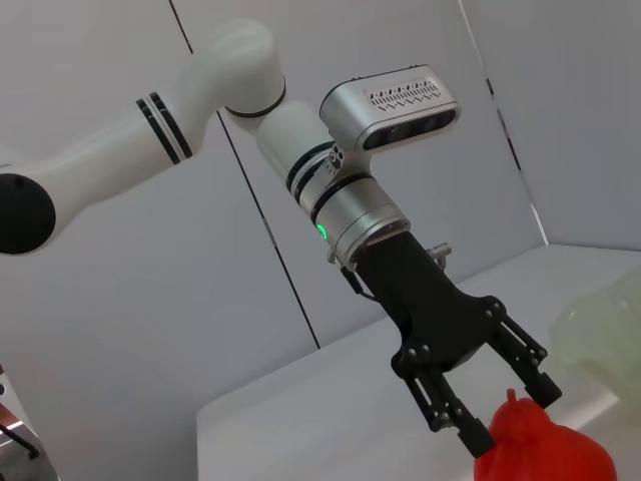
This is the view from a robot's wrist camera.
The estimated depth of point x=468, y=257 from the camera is 97 cm.
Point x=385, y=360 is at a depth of 76 cm.
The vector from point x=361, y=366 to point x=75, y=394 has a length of 41 cm.
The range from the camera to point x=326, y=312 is 93 cm.
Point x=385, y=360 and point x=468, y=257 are 29 cm apart.
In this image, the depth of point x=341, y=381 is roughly 75 cm.
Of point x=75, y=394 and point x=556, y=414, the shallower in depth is point x=556, y=414.
